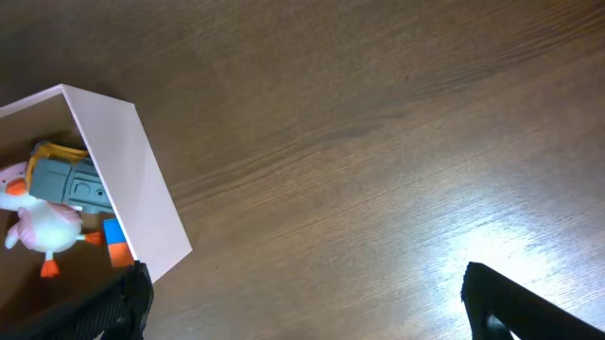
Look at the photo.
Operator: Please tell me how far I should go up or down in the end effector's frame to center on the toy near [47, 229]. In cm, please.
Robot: down: 12 cm
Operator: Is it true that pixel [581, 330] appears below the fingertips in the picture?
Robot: yes
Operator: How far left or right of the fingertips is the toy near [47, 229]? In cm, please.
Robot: left: 27 cm
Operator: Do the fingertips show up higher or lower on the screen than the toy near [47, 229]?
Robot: lower
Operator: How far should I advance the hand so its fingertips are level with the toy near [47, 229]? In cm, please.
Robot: 19 cm
